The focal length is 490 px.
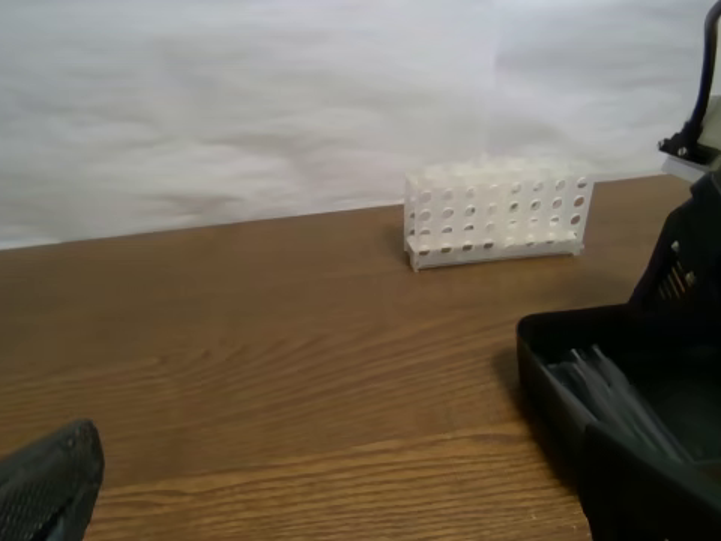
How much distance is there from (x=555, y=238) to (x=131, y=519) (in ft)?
1.449

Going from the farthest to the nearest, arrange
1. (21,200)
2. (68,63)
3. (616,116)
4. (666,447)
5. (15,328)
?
(616,116), (21,200), (68,63), (15,328), (666,447)

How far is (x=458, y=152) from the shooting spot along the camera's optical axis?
2.078ft

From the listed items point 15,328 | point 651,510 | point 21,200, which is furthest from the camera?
point 21,200

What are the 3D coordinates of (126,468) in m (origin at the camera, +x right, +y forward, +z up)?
(-0.147, 0.298, -0.125)

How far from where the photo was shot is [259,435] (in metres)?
0.319

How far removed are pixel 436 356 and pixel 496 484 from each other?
0.380 feet

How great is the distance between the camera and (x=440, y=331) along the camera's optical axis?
1.352 ft

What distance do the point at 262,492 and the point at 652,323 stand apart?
0.291 metres

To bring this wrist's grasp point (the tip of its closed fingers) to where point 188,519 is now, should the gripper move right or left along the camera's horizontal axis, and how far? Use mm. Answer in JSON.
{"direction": "left", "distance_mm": 92}

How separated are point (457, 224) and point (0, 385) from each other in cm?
41.9

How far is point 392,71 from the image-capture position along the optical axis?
569 millimetres

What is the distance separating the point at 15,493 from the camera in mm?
71

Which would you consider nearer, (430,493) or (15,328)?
(430,493)

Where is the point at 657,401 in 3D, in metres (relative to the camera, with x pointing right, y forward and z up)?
(0.200, 0.336, -0.089)

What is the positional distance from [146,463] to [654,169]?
72.9cm

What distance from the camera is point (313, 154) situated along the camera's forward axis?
602 mm

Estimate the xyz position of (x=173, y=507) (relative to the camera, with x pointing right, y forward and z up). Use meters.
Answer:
(-0.108, 0.274, -0.137)

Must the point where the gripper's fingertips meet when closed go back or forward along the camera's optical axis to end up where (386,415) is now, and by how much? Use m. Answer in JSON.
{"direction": "forward", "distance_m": 0.235}

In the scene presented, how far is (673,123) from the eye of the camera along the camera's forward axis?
671 mm

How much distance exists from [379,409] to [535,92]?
1.538 feet

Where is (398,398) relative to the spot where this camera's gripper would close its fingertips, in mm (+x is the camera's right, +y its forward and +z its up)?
(31, 248, -55)

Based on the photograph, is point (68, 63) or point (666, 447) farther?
point (68, 63)

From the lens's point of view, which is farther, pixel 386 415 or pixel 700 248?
pixel 386 415

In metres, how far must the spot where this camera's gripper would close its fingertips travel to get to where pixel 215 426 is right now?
0.259

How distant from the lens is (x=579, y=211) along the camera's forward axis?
19.51 inches

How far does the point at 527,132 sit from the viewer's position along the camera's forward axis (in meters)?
0.638
